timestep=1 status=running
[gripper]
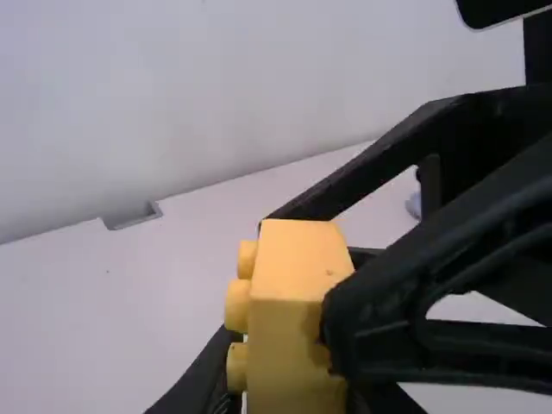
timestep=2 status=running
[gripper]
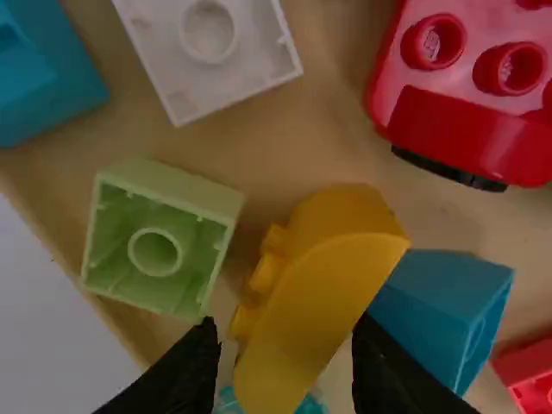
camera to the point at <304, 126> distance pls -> 3.6 inches
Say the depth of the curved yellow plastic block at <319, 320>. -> 3.0 inches
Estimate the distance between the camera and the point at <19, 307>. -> 5.2 inches
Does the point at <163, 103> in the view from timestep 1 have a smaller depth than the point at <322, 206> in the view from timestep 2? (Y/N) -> N
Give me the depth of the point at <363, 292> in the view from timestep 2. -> 2.9 inches
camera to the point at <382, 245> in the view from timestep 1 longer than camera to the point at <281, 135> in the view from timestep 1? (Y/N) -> N
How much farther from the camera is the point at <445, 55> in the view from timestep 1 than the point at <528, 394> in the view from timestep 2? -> 25.1 inches
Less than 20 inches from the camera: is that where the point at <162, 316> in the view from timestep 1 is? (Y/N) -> Y
